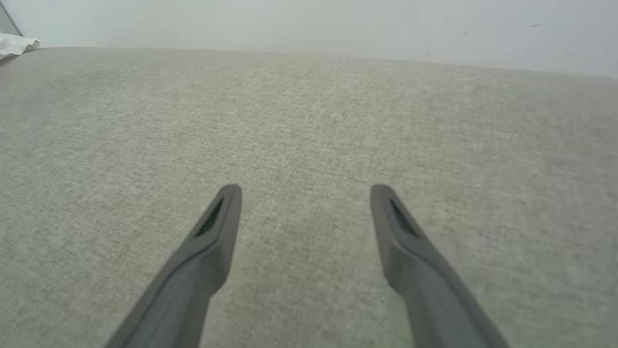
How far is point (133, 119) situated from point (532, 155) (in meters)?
0.224

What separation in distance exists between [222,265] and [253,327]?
0.097 ft

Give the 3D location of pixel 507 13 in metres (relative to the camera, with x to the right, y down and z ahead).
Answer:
(0.215, -0.174, 0.349)

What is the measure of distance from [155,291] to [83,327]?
6.2 centimetres

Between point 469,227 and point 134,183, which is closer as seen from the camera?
point 469,227

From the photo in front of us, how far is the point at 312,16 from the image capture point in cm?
43.3

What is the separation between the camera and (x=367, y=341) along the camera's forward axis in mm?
93

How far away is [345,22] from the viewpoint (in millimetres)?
421

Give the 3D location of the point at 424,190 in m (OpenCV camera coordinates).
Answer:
(0.048, 0.007, 0.135)

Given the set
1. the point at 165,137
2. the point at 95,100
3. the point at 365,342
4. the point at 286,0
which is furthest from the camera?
the point at 286,0

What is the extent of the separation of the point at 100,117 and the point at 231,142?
109 millimetres

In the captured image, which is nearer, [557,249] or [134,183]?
[557,249]

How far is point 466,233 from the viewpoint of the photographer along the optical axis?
11.8cm

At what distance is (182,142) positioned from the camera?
0.179 m

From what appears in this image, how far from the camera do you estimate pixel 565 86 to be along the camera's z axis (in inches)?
7.85

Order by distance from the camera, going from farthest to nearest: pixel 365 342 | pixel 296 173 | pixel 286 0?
pixel 286 0 > pixel 296 173 > pixel 365 342

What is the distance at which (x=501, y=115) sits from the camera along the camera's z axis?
17.5 cm

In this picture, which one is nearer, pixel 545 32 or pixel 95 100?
pixel 95 100

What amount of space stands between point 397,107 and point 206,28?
0.432 m

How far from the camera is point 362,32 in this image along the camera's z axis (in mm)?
420

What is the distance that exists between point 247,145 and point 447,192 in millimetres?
100

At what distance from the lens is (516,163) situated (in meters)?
0.143

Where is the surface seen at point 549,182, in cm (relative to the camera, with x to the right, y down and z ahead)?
(9.9, 0.4, 13.2)
